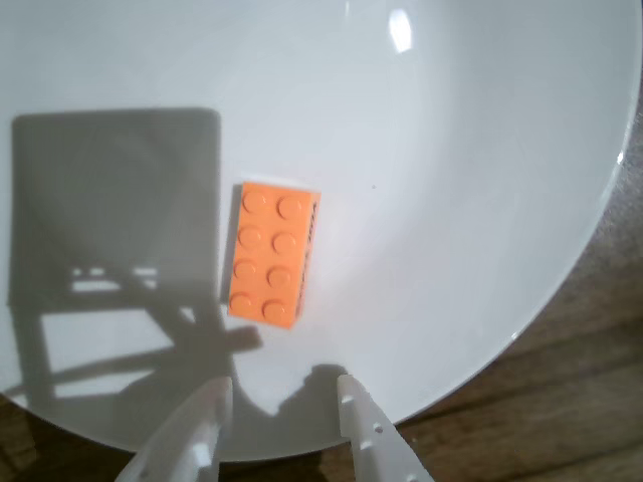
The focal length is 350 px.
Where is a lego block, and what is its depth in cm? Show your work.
Location: (272, 254)
Endpoints: (257, 321), (279, 186)
Apparent size = sqrt((279 - 257)**2 + (321 - 186)**2) = 137 px
Real size ~ 3.7 cm
Depth = focal length * real size / apparent size = 350 * 3.7 / 137 = 9.5 cm
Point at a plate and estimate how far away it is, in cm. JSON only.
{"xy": [482, 151], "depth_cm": 9.1}
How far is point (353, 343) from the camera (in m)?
0.094
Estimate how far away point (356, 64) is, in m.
0.100
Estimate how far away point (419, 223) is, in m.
0.096
